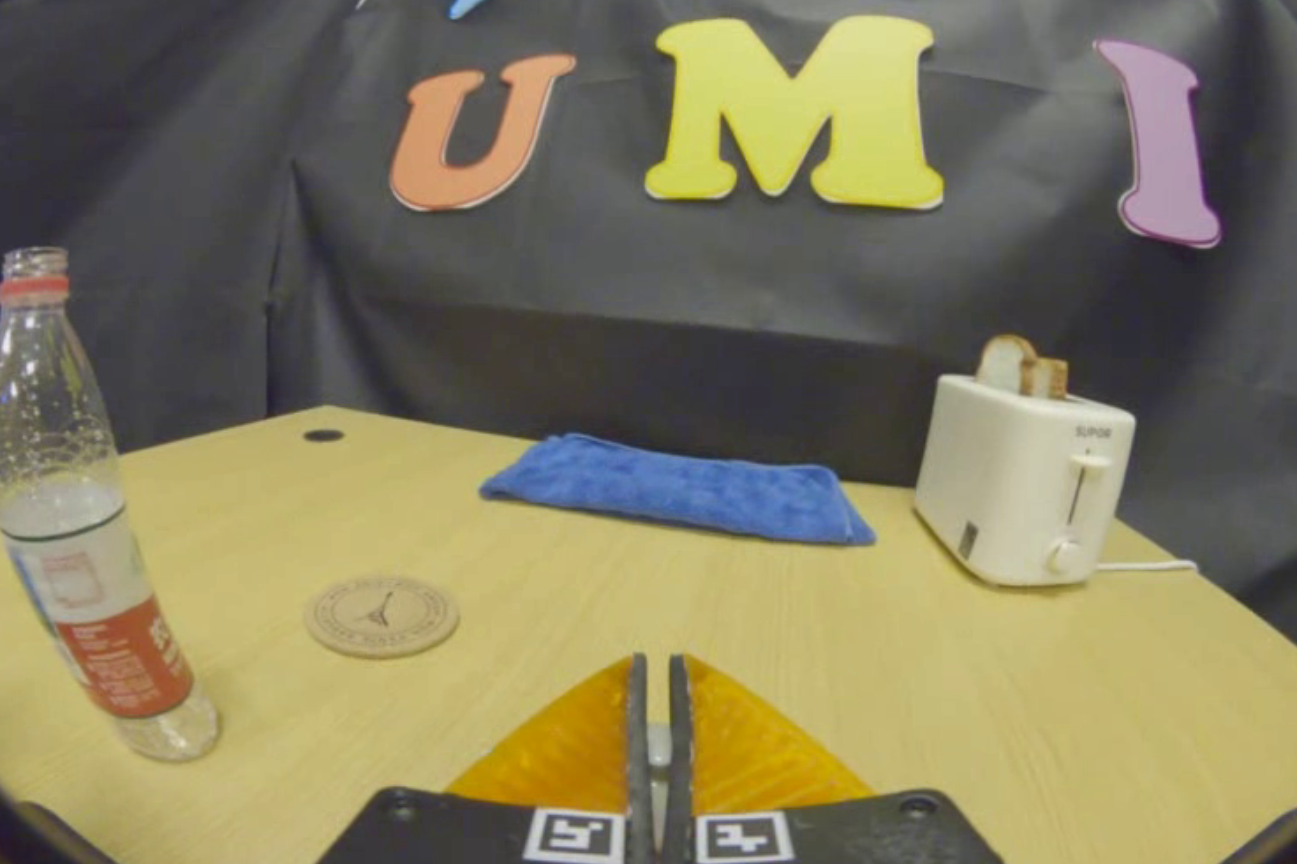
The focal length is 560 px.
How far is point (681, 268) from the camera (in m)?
0.646
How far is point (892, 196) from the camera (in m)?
0.545
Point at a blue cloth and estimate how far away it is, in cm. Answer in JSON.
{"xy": [781, 503], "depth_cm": 51.2}
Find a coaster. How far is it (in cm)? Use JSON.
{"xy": [374, 618], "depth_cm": 27.5}
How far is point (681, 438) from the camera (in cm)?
67.7
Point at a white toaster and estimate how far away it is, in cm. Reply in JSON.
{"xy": [1024, 459], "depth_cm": 35.2}
